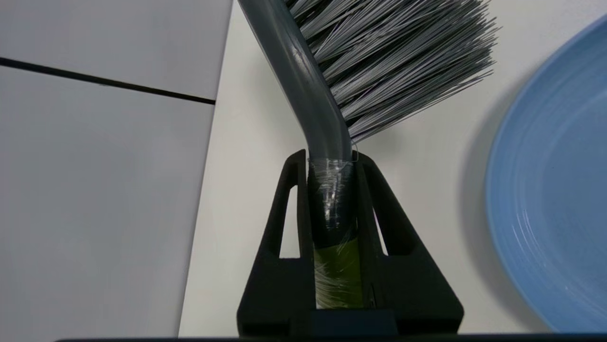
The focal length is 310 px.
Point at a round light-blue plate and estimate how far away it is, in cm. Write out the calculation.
Location: (547, 169)
Edges: (546, 61), (546, 323)
Apparent span = 323 - 61 = 262 px
Real span ≈ 14.1 cm
Depth = focal length · real span / apparent span = 310 · 14.1 / 262 = 16.7 cm
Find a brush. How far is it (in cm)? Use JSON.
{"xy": [372, 58], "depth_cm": 11.7}
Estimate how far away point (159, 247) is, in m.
0.32
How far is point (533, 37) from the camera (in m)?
0.18
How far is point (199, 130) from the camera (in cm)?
31.9
